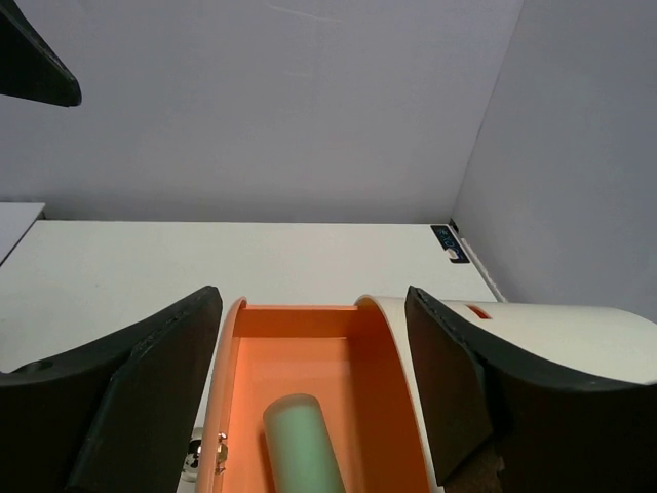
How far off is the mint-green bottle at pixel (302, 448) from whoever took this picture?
207mm
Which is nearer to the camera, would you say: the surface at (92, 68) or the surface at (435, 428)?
The surface at (435, 428)
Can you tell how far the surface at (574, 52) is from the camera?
491mm
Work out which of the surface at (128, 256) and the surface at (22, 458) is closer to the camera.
The surface at (22, 458)
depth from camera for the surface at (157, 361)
97mm
